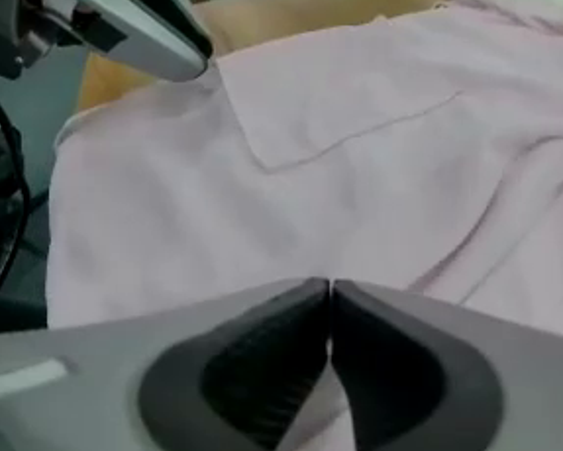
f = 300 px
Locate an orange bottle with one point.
Can't see any orange bottle
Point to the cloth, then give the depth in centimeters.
(526, 146), 15.4 centimeters
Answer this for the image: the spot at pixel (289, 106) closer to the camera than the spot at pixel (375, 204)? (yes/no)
No
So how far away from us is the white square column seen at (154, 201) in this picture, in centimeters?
Not in the image
